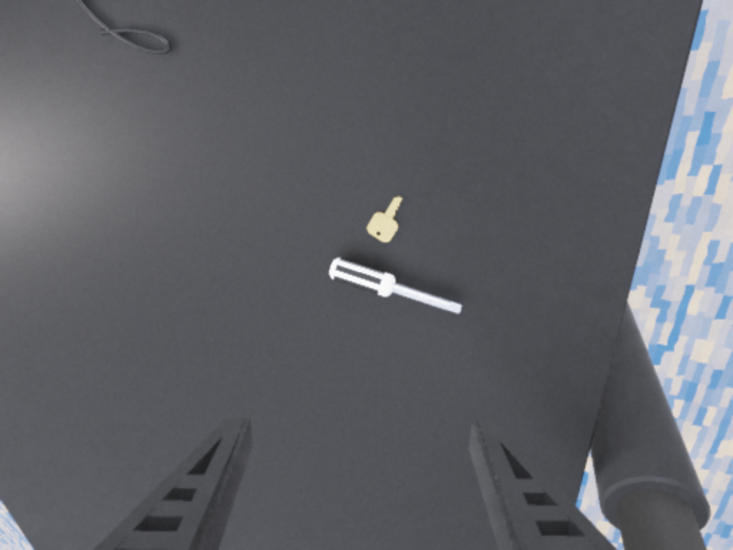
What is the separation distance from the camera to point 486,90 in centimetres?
31.3

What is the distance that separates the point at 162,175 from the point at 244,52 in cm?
14.6

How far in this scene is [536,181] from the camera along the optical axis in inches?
13.05

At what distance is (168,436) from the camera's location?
62.8 centimetres

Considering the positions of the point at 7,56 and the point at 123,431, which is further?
the point at 123,431

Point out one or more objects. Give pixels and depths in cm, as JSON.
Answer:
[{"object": "screwdriver", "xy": [382, 284], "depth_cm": 38.8}, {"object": "key", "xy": [385, 222], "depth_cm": 37.8}]

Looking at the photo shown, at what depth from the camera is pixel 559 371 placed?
402 millimetres

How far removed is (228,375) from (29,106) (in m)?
0.337

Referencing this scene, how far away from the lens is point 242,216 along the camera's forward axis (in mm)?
420

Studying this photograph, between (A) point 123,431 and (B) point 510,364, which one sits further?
(A) point 123,431

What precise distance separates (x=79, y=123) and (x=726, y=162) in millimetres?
1087

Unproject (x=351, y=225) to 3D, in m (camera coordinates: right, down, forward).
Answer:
(-0.013, -0.043, 0.392)

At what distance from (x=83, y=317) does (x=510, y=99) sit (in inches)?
21.27

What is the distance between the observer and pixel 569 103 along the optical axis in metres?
0.302

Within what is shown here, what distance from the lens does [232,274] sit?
0.456 metres

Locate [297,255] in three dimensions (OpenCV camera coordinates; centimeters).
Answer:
(-6.5, -1.8, 42.3)

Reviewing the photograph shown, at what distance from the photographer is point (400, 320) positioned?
42.4cm

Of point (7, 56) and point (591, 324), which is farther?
point (7, 56)
